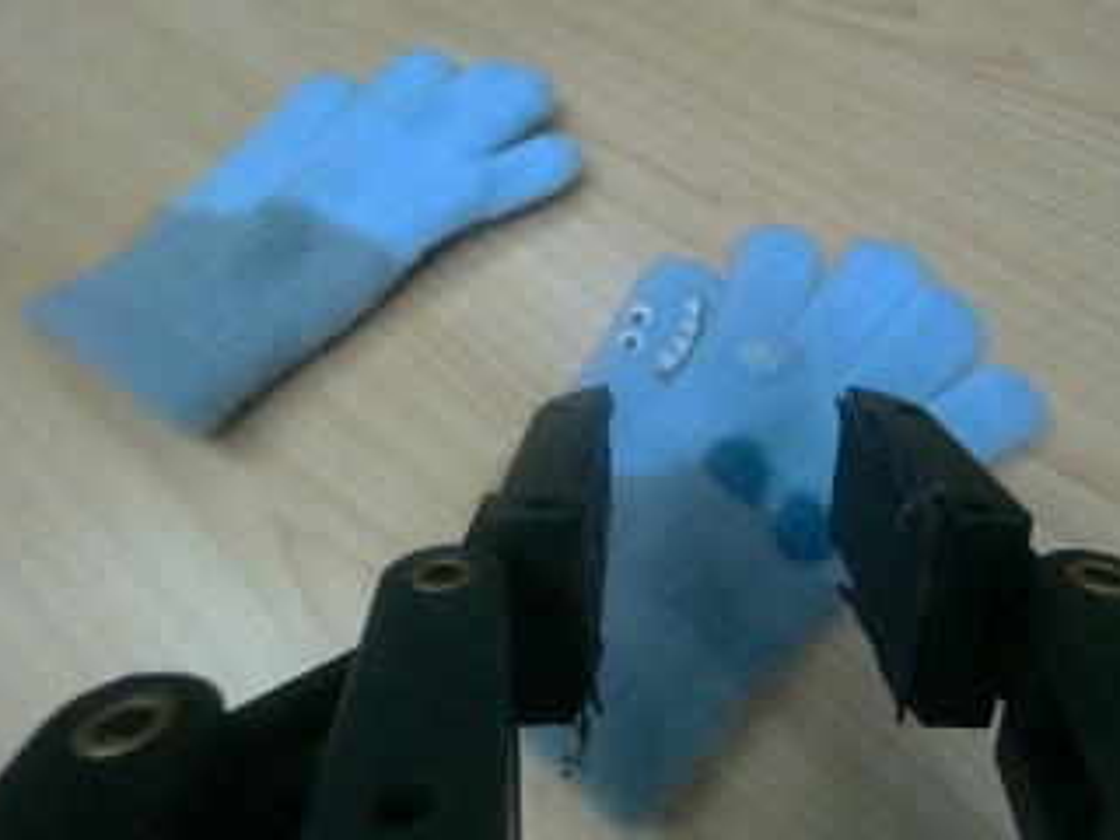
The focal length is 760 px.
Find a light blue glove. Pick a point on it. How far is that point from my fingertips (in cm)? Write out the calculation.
Where the fingertips would meet: pixel (709, 477), depth ≈ 11.2 cm
Light blue glove: pixel (379, 166), depth ≈ 19.6 cm
Forward = object depth - fingertip depth = 19.6 - 11.2 = 8.4 cm
Right of the fingertips ≈ -7.9 cm
Down from the fingertips ≈ -7.5 cm
Total distance = √(forward² + right² + down²) = √(8.4² + (-7.9)² + (-7.5)²) = 13.8 cm
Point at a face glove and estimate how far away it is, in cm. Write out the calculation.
Position in the image: (729, 358)
Opposite edges: (592, 362), (834, 605)
Apparent size = √((834 - 592)² + (605 - 362)²) = 343 px
Actual size ≈ 7.5 cm
Depth = focal length × actual size / apparent size = 760 × 7.5 / 343 = 16.6 cm
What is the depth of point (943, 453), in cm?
8.5
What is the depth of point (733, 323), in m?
0.176
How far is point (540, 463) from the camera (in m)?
0.086
